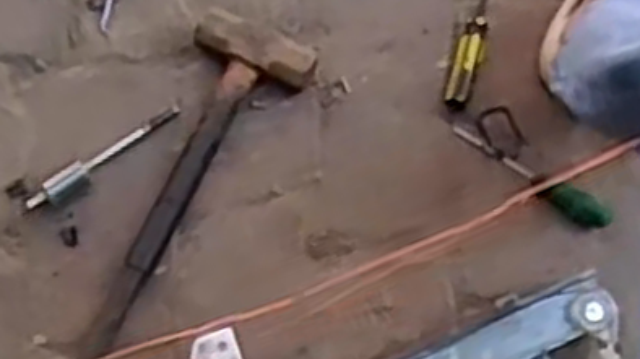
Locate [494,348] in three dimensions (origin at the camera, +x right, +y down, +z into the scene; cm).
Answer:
(13.8, 13.4, 91.1)

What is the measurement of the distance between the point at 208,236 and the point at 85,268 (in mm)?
105

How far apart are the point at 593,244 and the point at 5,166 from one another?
1.631ft

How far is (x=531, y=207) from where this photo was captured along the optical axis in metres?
0.963

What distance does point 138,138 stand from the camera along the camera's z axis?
0.958 meters

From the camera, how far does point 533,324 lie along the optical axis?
923 millimetres

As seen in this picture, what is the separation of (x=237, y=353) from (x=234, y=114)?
0.204 meters

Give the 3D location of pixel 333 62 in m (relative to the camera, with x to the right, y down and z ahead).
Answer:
(0.012, -0.102, 0.997)

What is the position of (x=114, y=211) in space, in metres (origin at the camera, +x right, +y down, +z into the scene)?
(-0.171, 0.027, 0.946)

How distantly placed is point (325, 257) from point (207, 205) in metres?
0.108

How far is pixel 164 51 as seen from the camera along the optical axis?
988 mm

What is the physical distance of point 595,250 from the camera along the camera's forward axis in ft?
3.165

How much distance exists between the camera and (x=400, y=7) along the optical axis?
3.324 ft

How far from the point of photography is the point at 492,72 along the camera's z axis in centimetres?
100.3

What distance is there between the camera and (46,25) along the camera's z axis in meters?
0.978

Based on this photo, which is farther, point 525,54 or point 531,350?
point 525,54

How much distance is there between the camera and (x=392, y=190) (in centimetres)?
97.0

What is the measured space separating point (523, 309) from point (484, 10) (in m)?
0.270

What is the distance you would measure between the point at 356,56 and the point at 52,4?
269 mm
